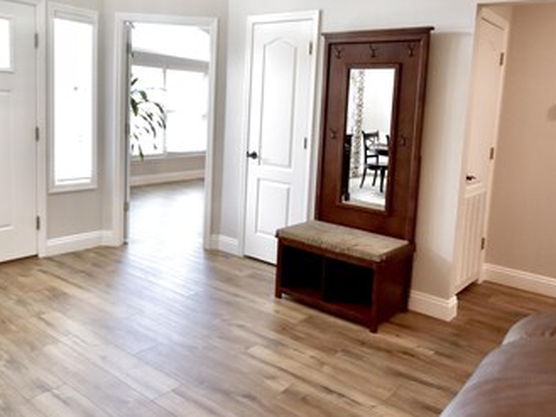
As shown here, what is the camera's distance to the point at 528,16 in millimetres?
3645

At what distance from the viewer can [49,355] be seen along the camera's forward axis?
9.24ft

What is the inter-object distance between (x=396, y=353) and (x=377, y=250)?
0.63 meters

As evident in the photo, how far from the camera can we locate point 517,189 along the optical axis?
397 centimetres

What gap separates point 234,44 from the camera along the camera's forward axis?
432 cm

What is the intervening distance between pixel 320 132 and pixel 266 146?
0.67 meters

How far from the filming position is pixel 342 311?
11.1 feet

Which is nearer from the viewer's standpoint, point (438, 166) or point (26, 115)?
point (438, 166)

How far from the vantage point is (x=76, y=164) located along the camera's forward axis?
14.5ft

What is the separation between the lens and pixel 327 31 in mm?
3677

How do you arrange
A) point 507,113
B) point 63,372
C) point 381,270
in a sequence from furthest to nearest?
point 507,113 → point 381,270 → point 63,372

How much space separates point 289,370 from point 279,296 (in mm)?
968

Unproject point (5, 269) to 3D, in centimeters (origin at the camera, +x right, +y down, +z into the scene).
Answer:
(-220, 47, 405)

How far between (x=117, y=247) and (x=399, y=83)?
3.06 metres

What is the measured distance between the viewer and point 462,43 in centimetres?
306

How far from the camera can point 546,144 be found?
3.77 metres

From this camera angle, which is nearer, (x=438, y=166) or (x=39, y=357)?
(x=39, y=357)

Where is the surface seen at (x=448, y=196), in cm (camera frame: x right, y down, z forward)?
(118, -9, 329)

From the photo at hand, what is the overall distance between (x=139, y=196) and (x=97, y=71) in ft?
10.6

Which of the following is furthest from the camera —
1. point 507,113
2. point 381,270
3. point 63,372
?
point 507,113

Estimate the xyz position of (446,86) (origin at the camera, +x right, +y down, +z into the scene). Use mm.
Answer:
(1156, -837, 3164)

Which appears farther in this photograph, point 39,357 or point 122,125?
point 122,125

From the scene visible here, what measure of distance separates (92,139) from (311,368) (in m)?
2.95
